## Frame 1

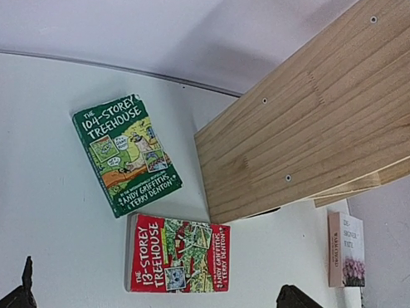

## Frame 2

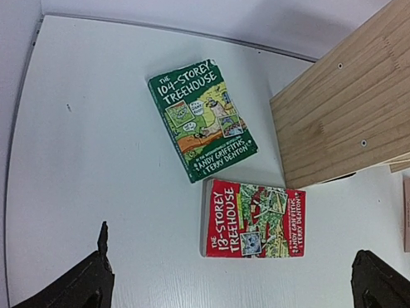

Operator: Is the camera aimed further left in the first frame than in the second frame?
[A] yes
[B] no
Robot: B
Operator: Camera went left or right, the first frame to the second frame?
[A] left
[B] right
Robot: A
